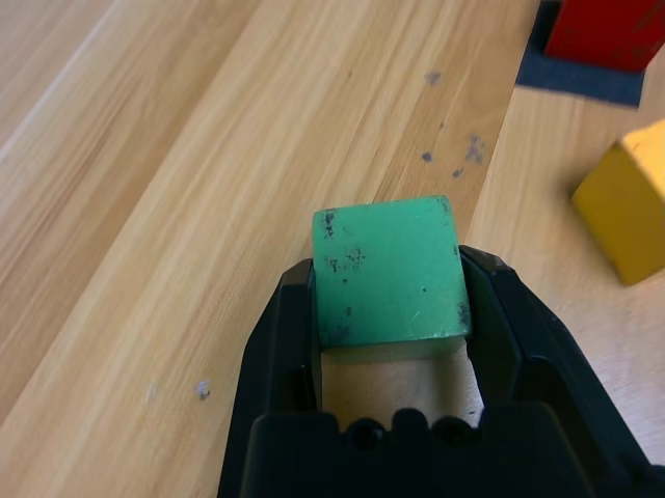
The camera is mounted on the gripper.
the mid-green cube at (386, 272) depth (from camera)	111 millimetres
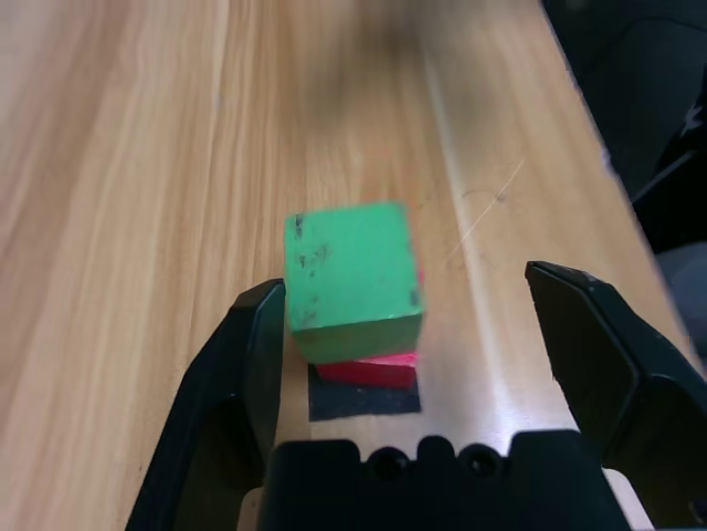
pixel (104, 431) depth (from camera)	190 millimetres
